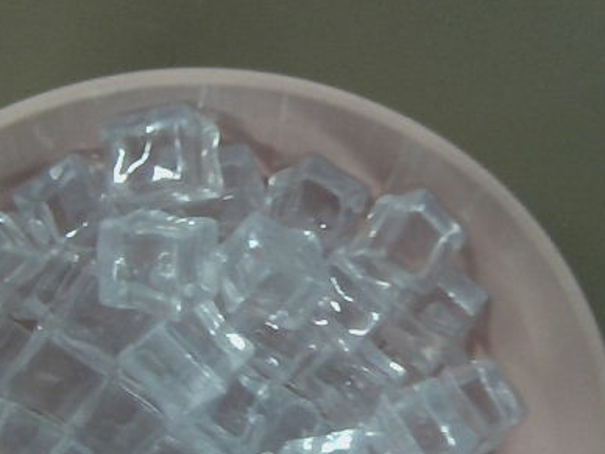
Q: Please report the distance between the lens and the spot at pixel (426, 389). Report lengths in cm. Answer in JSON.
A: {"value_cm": 21.3}
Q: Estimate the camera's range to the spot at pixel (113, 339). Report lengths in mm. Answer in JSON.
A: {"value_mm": 199}
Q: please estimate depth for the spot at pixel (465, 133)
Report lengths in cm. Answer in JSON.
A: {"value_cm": 26.5}
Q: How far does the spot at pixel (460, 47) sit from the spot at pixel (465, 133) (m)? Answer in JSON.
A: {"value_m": 0.031}
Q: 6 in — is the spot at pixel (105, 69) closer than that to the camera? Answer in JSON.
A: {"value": false}
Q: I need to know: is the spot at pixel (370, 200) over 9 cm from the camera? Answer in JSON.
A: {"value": true}
